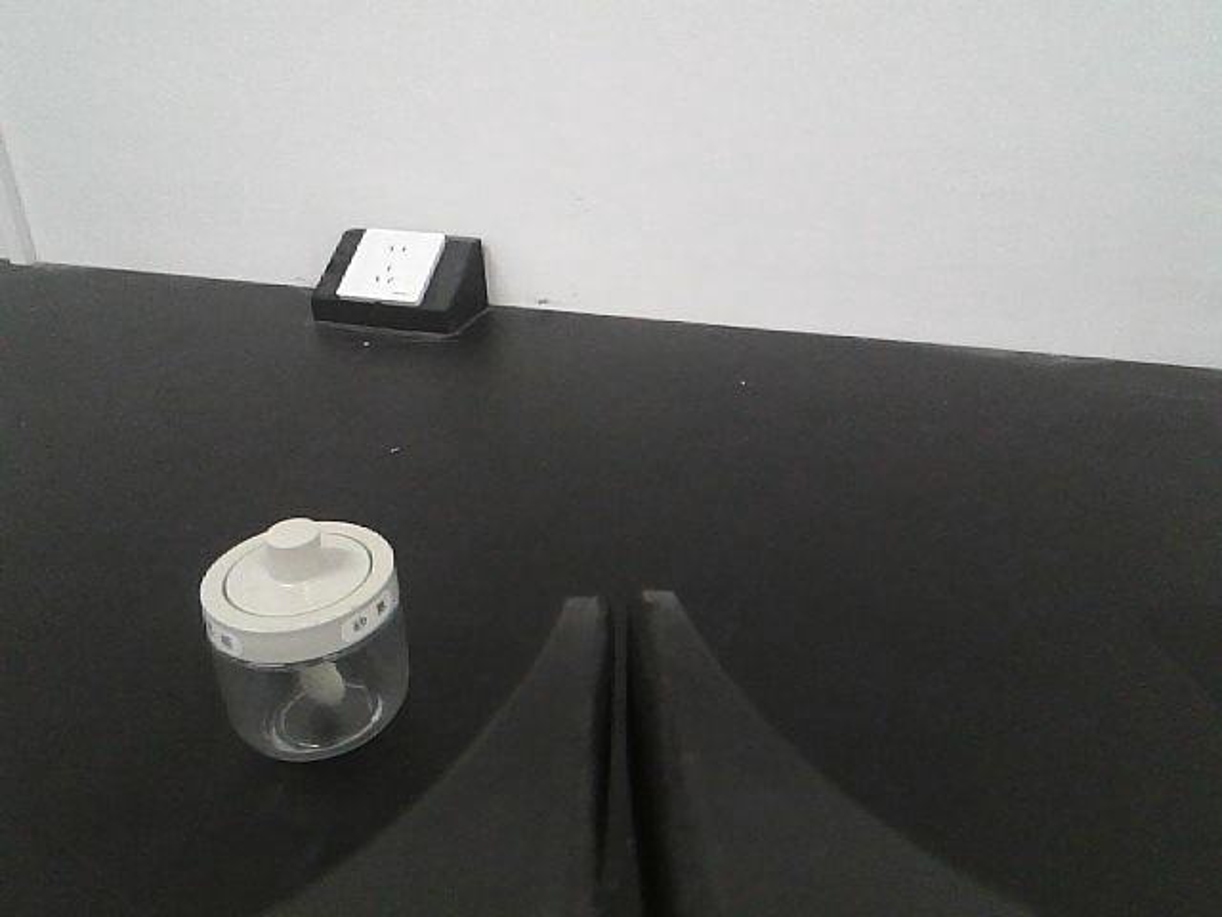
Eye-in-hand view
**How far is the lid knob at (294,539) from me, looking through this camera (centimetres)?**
It's about 40.2 cm away.

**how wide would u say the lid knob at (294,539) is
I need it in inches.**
It's about 0.9 in across.

